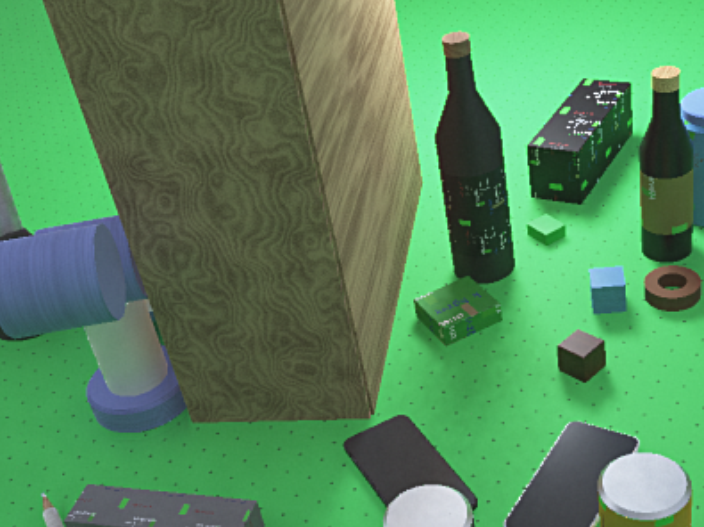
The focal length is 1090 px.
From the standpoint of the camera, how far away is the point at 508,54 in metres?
1.842

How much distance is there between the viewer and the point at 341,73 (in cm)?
108.8

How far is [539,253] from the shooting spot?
1.346 meters

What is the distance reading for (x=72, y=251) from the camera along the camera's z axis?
0.973 m

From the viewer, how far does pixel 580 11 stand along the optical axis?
6.359 ft

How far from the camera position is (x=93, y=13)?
36.57 inches

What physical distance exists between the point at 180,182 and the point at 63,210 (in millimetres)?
700

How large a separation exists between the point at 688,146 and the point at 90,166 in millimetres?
969

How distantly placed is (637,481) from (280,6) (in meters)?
0.483

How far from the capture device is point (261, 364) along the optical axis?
1.128m

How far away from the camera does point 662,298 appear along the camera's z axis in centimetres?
120.3

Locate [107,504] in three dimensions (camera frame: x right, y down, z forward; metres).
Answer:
(-0.238, 0.235, 1.057)

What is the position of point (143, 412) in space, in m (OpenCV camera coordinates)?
(-0.225, 0.161, 1.178)
